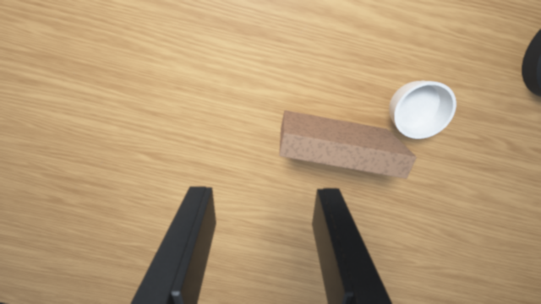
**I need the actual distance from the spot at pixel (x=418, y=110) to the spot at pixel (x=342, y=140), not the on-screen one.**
about 111 mm

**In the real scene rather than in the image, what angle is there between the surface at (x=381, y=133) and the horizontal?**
about 90 degrees

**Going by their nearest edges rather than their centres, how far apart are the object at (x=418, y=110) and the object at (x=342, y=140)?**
about 7 mm

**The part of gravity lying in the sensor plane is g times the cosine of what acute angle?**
about 65 degrees

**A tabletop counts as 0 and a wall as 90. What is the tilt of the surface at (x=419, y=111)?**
about 0 degrees

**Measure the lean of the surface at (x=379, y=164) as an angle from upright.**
about 90 degrees

